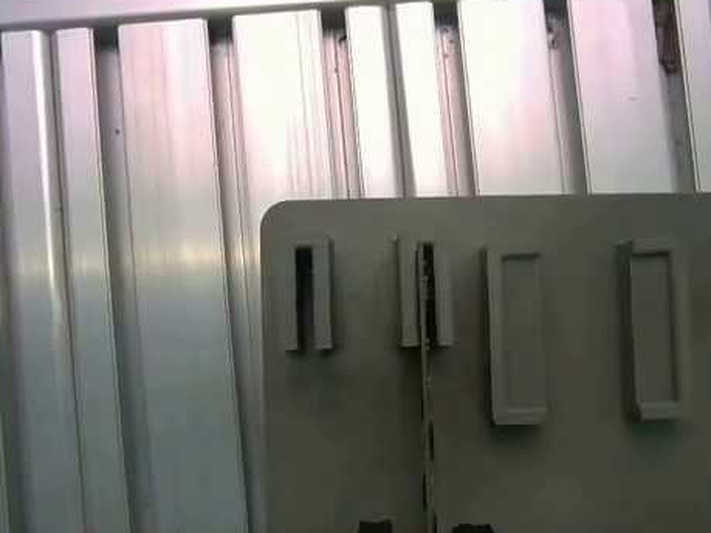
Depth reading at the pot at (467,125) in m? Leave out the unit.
No pot in this image.
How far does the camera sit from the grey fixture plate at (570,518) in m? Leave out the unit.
0.195
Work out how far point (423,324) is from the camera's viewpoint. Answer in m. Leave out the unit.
0.185
